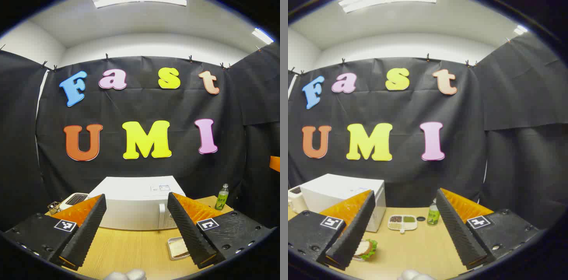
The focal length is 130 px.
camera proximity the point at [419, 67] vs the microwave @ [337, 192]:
microwave @ [337, 192]
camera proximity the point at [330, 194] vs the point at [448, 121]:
point at [330, 194]
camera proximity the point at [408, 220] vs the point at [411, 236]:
point at [411, 236]
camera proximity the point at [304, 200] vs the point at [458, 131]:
point at [304, 200]
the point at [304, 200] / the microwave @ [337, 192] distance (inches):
11
